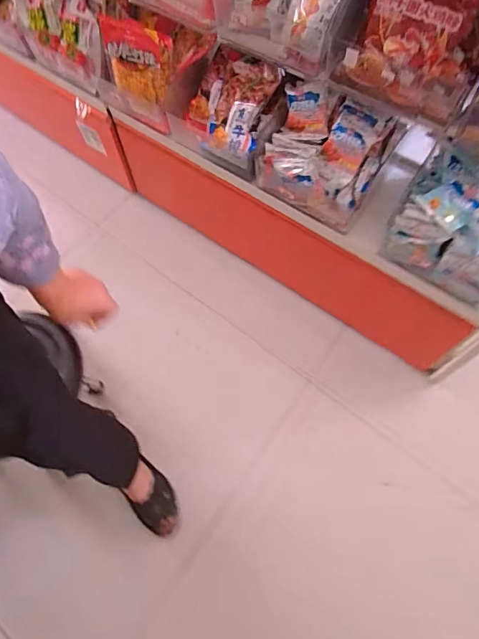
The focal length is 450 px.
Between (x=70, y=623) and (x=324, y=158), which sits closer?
(x=324, y=158)

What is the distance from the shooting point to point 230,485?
3.687 feet

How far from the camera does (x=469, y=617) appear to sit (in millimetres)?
1358

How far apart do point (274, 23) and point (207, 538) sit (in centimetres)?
106.1

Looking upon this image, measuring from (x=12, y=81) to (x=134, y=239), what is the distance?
2.354ft

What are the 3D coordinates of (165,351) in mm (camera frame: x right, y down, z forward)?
(-196, 62, 1205)

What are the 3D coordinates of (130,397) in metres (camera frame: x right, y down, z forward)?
(-0.271, 0.170, 1.168)

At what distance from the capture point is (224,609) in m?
1.071

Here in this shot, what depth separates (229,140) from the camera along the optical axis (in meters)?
0.888

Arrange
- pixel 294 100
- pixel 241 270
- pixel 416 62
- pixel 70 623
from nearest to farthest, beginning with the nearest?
pixel 416 62 < pixel 294 100 < pixel 70 623 < pixel 241 270

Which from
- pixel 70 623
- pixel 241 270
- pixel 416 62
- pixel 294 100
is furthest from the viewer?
pixel 241 270

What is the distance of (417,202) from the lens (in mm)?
796

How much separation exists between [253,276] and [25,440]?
2.534 feet

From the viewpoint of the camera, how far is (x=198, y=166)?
998mm

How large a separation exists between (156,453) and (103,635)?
330 mm

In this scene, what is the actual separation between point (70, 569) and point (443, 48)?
3.933 feet

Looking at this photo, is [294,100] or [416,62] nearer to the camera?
[416,62]

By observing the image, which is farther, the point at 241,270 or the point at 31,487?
the point at 241,270

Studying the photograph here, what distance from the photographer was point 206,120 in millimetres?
944

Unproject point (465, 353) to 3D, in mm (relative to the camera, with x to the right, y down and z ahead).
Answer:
(480, 53, 998)

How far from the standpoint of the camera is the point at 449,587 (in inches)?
51.36

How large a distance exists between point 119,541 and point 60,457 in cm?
46.9

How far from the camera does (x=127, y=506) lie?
109.1cm
